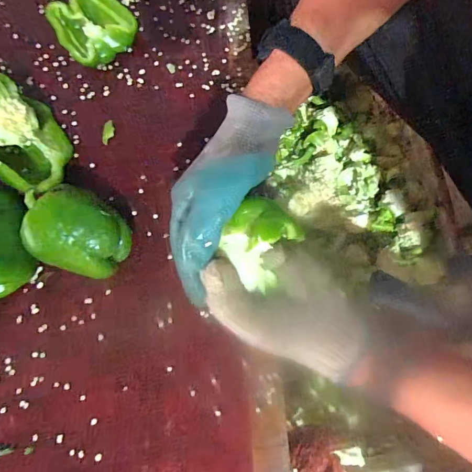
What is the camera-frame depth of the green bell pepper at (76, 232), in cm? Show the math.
Edge pixels: (24, 215), (130, 251)
Real span parallel to the image plane ≈ 10.1 cm
Span in the image = √((130 − 24)² + (251 − 215)²) = 112 px
Focal length ≈ 370 px
Distance = focal length × real span / span in the image = 370 × 10.1 / 112 = 33.4 cm
